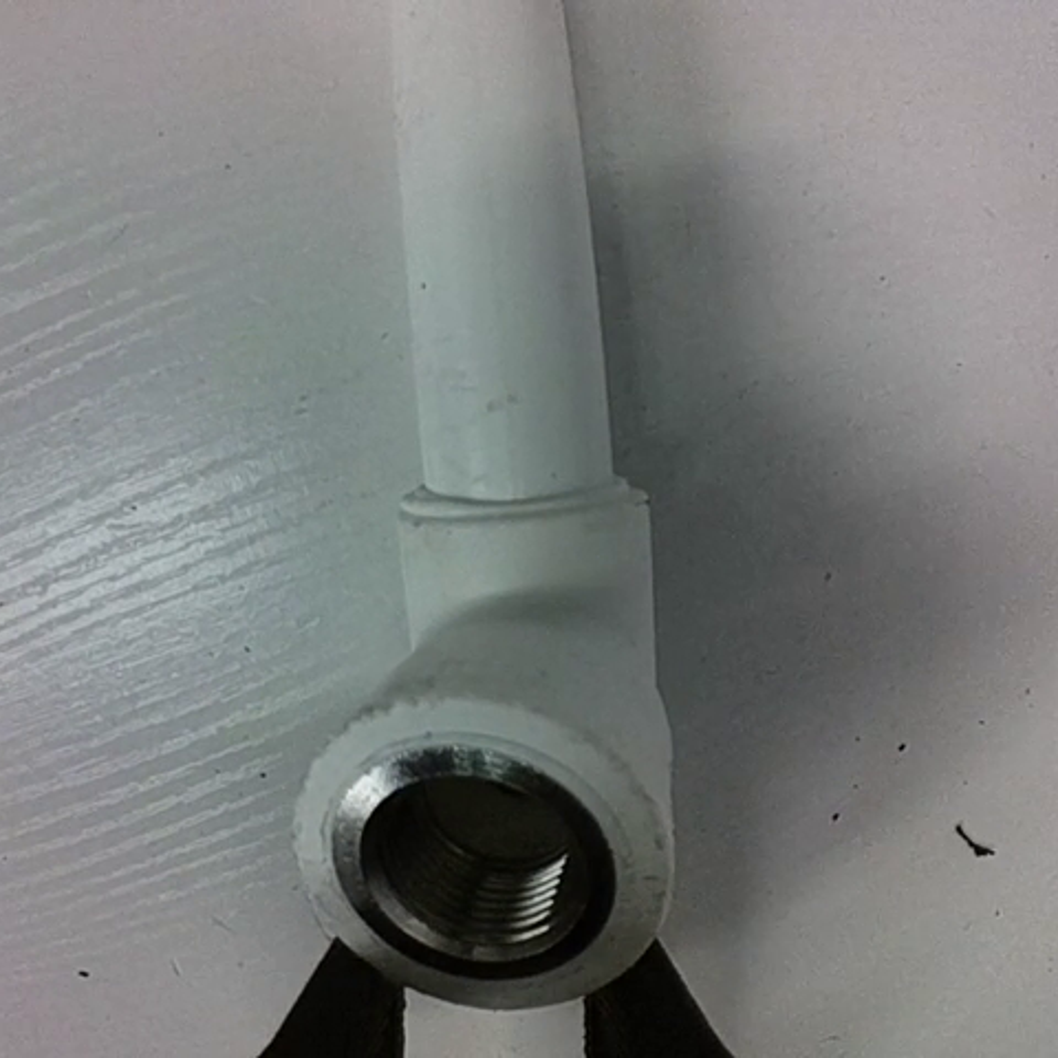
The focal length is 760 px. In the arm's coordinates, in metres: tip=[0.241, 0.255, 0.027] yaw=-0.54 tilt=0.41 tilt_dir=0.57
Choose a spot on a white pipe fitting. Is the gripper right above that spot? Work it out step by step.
White pipe fitting: at (483, 825)
Where the gripper would land: (512, 910)
Error right in the image ≈ -0.005 m
Error up in the image ≈ 0.019 m
Image right, in the arm's axes = (cos(yaw), sin(yaw)) = (cos(-0.54), sin(-0.54)) = (0.858, -0.514)
Image up, in the arm's axes = (-sin(yaw), cos(yaw)) = (0.514, 0.858)
Move = error right × image right + error up × image up = -0.005 × (0.858, -0.514) + 0.019 × (0.514, 0.858) = (0.005, 0.019) m
Target = tip + move = (0.241, 0.255) + (0.005, 0.019) = (0.246, 0.274) m
Length of the move = √(0.005² + 0.019²) = 0.01965 m
Lined up (within 0.02 m)? 0.01965 < 0.02, so yes
